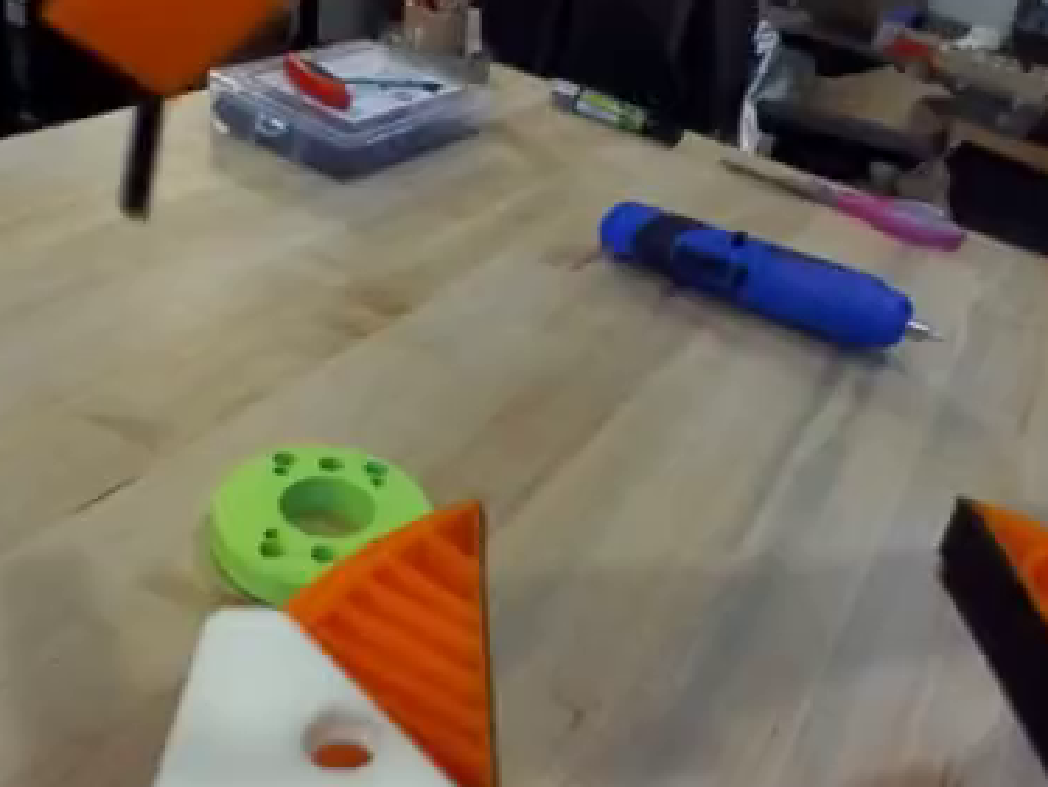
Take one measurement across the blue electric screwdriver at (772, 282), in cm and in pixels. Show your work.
Physical size ~ 24.0 cm
Opposite edges: (600, 225), (938, 338)
Apparent size = sqrt((938 - 600)**2 + (338 - 225)**2) = 356 px
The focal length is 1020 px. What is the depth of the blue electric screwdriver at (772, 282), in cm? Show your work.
Distance from the camera = focal length * physical size / apparent size = 1020 * 24.0 / 356 = 68.8 cm
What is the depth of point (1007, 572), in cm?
14.7
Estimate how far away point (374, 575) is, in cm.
14.3
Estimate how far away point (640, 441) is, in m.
0.525
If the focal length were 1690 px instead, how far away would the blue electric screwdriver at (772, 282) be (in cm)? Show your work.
Distance from the camera = focal length * physical size / apparent size = 1690 * 24.0 / 356 = 113.9 cm
